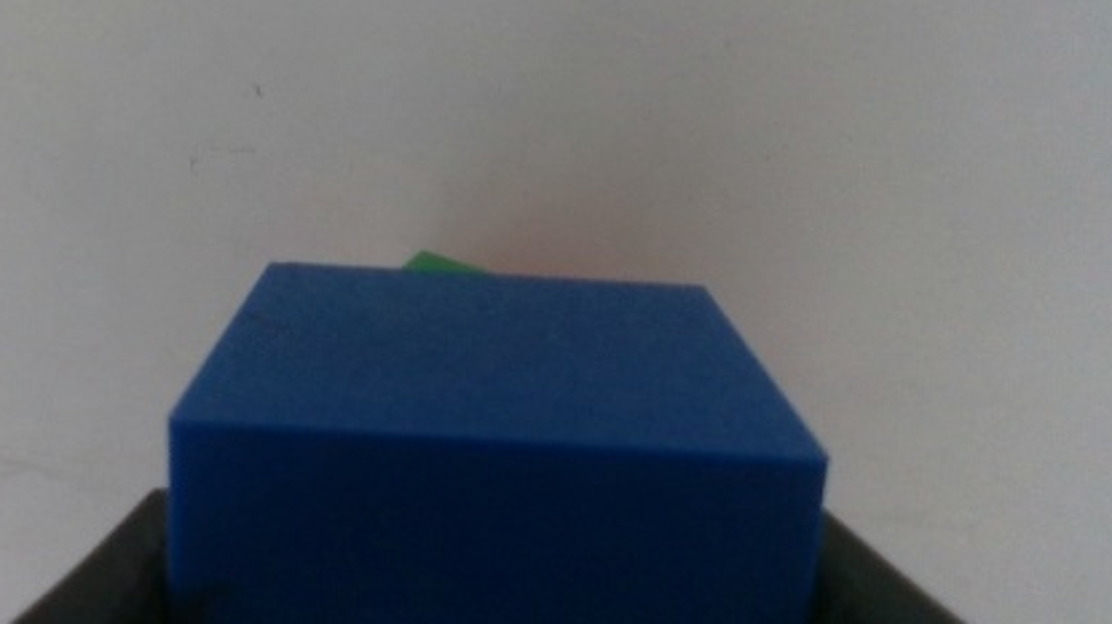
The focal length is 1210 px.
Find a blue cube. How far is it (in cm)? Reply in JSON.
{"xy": [499, 502], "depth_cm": 10.1}
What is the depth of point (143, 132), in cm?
24.2
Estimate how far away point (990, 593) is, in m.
0.24
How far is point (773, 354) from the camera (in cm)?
23.8
